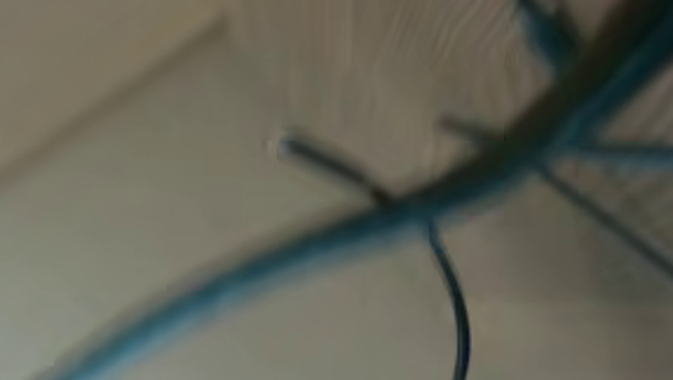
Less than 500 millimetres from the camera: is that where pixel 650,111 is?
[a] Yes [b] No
a
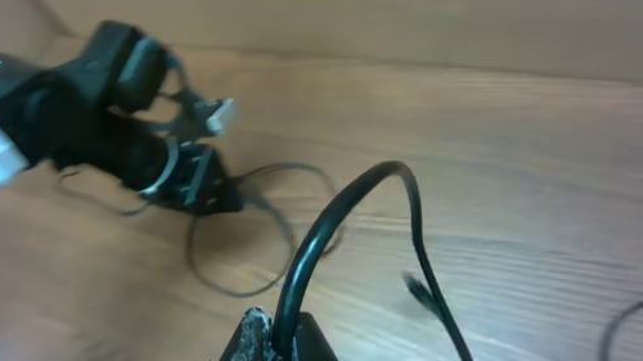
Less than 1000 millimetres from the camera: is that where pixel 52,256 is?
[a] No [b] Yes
b
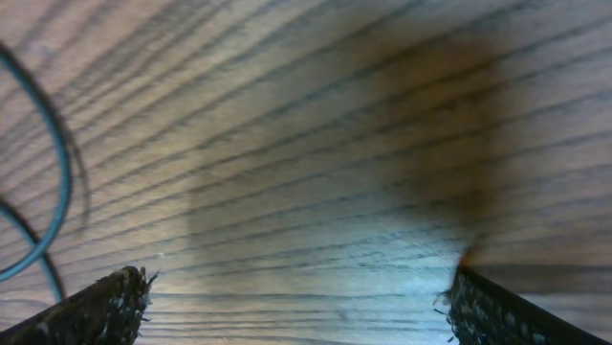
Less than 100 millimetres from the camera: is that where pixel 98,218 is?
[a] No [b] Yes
a
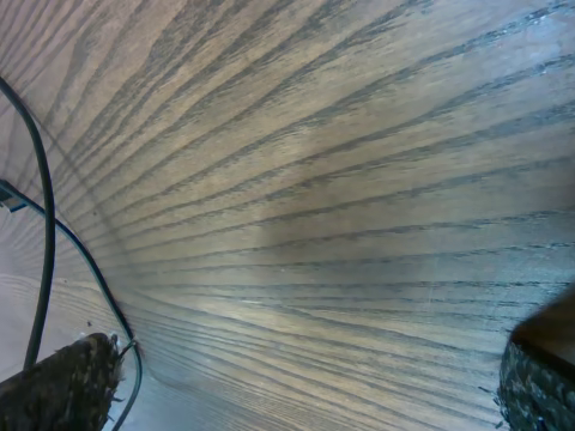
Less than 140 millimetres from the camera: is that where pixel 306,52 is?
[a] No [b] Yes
b
